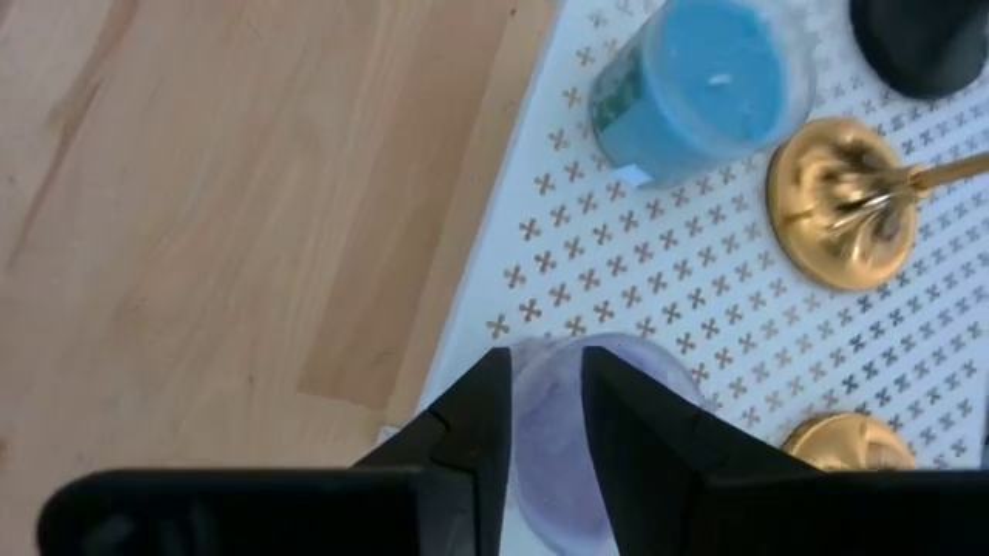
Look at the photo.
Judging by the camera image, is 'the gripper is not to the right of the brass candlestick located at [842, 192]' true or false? True
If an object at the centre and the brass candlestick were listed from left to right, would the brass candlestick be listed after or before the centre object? After
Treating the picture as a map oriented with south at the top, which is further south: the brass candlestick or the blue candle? The blue candle
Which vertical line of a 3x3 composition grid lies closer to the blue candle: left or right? Right
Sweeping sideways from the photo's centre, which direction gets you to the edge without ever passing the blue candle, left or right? Left
